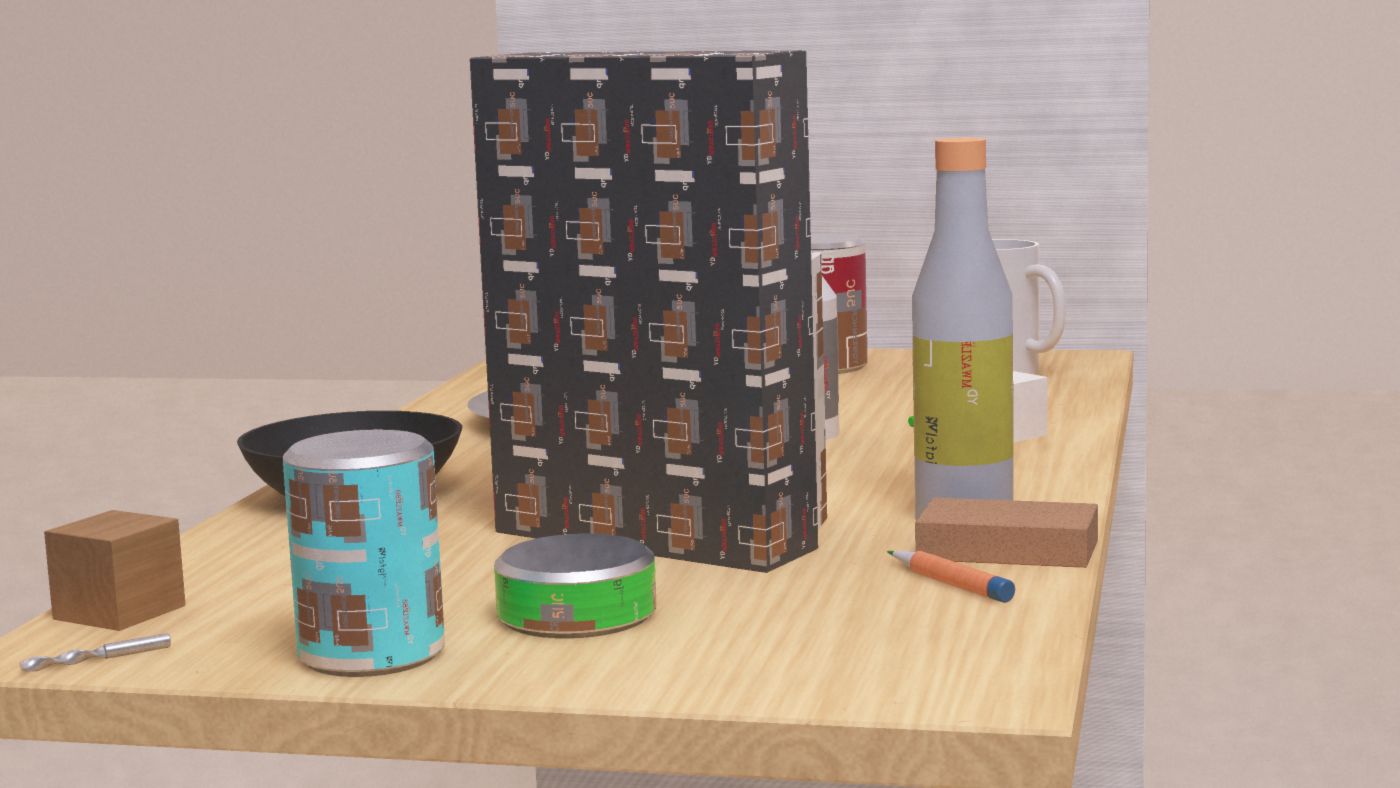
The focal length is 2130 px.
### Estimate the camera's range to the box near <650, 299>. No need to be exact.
1.2 meters or so.

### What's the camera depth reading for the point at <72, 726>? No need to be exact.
Roughly 1.1 meters.

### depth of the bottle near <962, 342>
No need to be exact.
The camera is 1.3 meters from the bottle near <962, 342>.

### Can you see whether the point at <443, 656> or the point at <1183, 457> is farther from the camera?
The point at <1183, 457> is farther.

